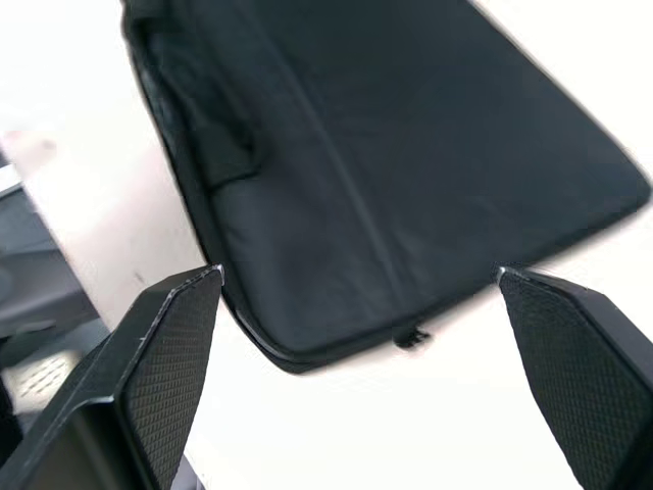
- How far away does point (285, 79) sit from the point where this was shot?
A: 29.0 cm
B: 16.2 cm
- A
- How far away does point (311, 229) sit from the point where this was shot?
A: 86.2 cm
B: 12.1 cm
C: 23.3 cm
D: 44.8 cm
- C
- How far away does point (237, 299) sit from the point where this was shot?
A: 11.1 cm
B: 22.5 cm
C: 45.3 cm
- B
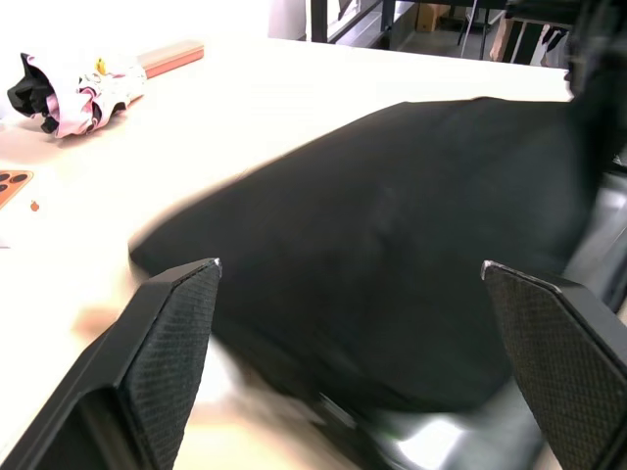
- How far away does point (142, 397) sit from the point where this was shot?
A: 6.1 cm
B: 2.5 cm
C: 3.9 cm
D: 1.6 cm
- A
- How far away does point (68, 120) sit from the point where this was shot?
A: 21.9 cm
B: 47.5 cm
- B
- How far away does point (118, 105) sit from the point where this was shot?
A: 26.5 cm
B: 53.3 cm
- B
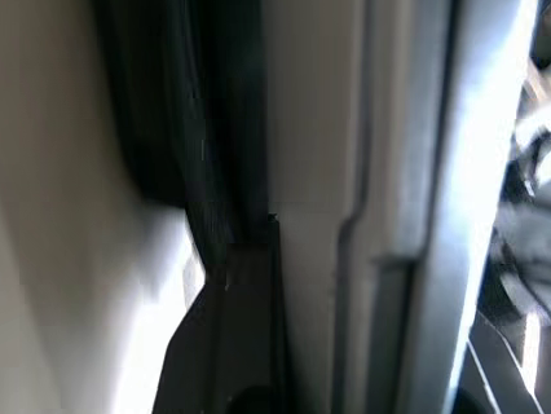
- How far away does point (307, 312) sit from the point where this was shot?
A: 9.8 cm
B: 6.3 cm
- B
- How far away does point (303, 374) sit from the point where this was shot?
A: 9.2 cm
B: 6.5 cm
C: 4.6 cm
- B
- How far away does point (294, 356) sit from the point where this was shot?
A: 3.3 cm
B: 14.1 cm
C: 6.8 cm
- C
